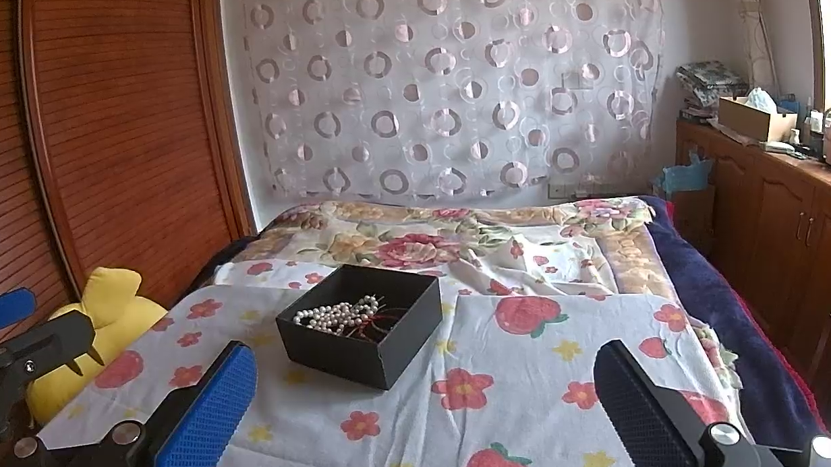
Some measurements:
If this photo were rotated a quarter turn anticlockwise, which part would the yellow plush toy end up in, top or bottom? Return JSON.
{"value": "bottom"}
If a curtain were drawn across the photo starting from the right edge, would the yellow plush toy be hidden before the centre is? Return JSON.
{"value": "no"}
